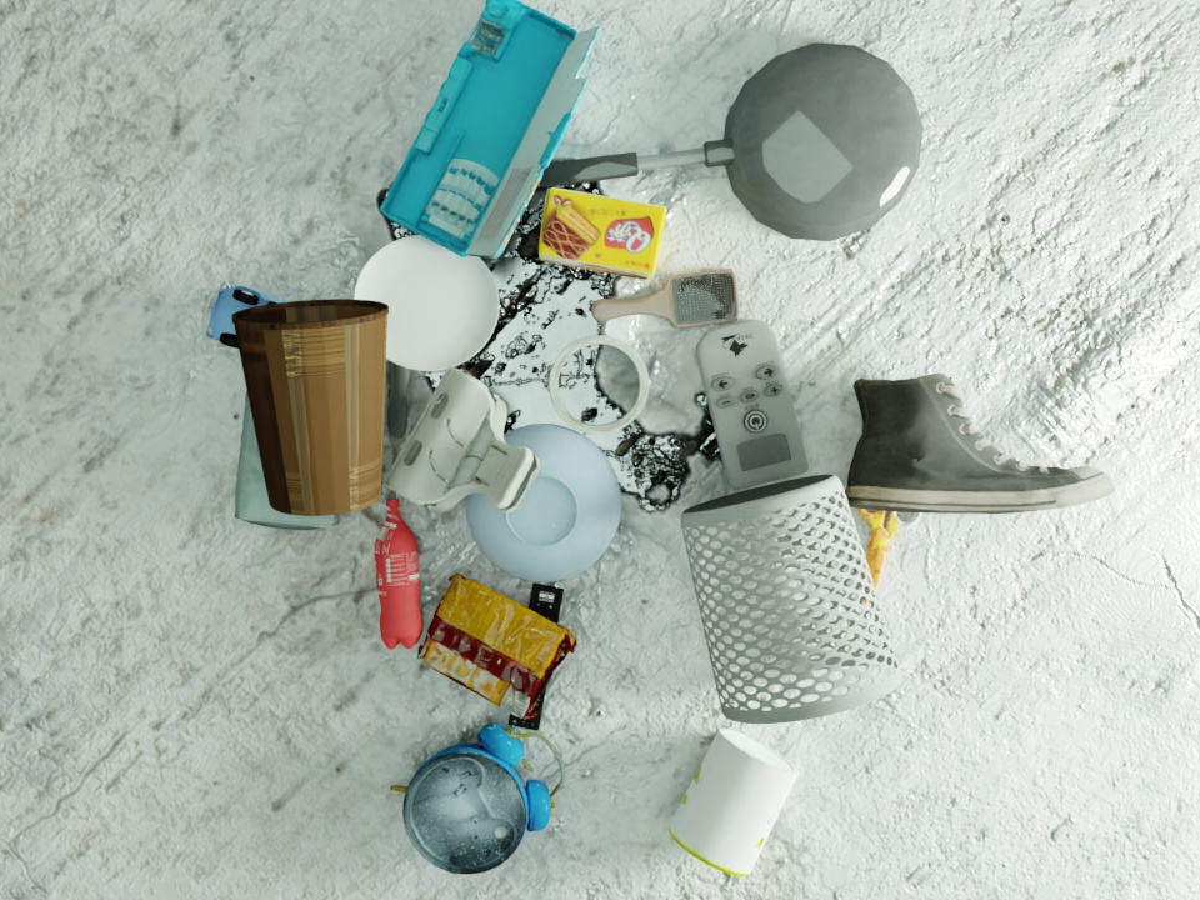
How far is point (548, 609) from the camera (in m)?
1.094
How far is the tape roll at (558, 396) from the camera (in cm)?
107.5
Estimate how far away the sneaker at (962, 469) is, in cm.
101.8
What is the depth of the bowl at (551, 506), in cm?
105.6
